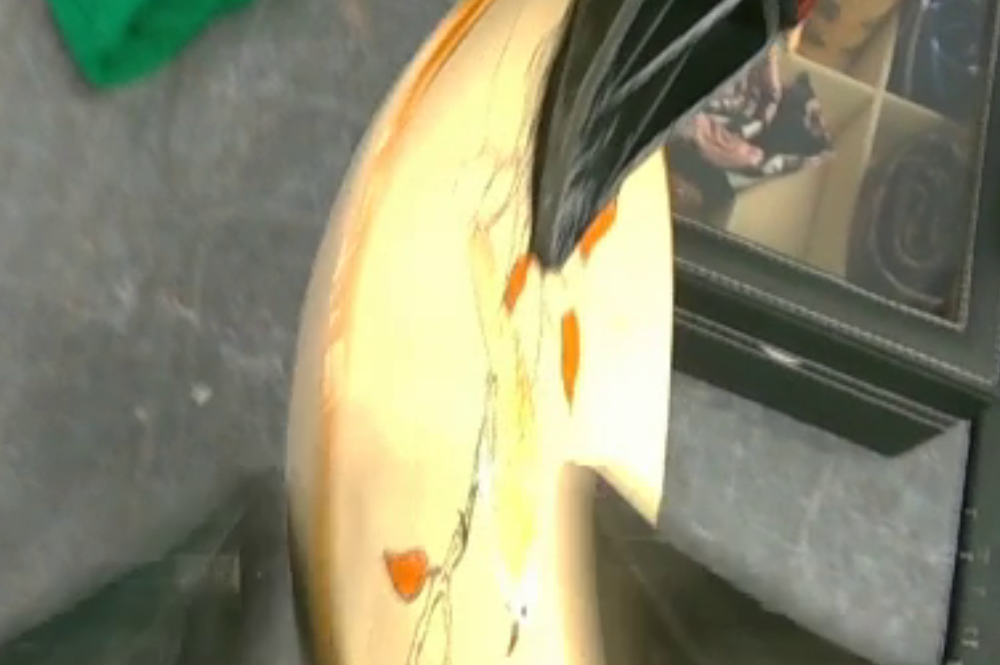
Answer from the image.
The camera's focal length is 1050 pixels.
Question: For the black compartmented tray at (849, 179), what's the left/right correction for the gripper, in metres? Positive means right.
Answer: 0.196

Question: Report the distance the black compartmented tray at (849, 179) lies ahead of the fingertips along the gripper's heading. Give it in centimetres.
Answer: 28.9

